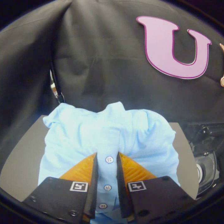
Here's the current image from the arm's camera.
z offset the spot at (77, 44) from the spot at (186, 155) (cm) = 13
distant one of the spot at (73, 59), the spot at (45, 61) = spot at (73, 59)
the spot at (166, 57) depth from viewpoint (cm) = 28
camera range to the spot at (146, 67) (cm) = 32
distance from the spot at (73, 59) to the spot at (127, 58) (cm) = 19
